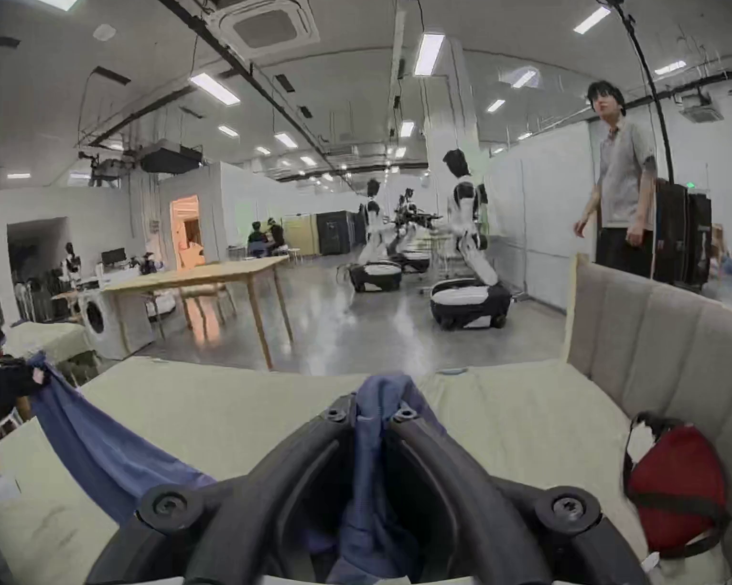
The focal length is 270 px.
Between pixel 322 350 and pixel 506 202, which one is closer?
pixel 322 350

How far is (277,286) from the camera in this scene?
2310 millimetres

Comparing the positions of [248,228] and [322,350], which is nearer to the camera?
[322,350]

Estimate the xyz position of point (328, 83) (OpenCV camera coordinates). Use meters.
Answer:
(-1.042, -5.647, 5.868)

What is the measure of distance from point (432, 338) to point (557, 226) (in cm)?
160.9

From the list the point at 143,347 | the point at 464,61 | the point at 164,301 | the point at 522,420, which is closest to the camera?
the point at 522,420

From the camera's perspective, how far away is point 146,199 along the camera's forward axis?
18.555 ft

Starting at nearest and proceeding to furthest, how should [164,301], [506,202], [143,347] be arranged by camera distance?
[143,347]
[506,202]
[164,301]

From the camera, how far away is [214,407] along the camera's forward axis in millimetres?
725

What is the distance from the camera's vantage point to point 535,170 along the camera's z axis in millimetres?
2214

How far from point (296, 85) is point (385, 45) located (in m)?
2.812

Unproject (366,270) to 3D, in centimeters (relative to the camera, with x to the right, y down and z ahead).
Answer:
(0.3, -29.2, 359.7)

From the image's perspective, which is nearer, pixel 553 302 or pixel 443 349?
pixel 443 349

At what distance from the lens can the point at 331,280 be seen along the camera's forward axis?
16.085 feet

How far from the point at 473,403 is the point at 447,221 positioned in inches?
63.80

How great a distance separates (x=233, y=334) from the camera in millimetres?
2626

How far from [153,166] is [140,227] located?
1774mm

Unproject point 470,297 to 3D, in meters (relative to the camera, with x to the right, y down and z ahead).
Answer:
(0.861, 0.042, 2.122)

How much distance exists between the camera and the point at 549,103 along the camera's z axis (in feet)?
17.946

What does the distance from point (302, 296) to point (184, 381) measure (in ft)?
10.277

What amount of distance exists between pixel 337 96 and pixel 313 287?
608.4 cm

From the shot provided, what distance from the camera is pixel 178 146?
4.948 metres

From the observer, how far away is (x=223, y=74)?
2.980 metres
